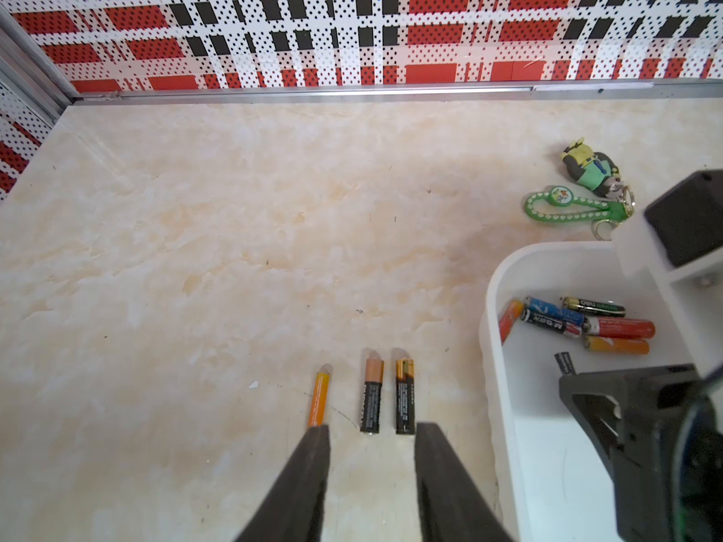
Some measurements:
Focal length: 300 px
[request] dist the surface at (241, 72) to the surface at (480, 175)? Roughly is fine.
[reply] 35 cm.
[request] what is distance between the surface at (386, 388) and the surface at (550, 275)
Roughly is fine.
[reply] 15 cm.
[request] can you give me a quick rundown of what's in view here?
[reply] a pale, marbled-looking tabletop has a few batteries lying in front of a dark gripper. on the right there's a white bin with more batteries in it, partly blocked by another robot arm, and a keychain with a little figure sits just behind it. a red, black and white patterned surface runs along the back.
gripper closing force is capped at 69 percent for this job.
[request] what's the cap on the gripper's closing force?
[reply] 69 percent
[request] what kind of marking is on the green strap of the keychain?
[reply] small light-coloured dots
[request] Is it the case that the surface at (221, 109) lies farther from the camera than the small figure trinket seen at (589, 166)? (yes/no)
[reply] Yes.
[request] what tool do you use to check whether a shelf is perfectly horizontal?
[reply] a spirit level
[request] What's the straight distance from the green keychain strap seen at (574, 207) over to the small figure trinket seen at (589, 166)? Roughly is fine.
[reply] 4 cm.
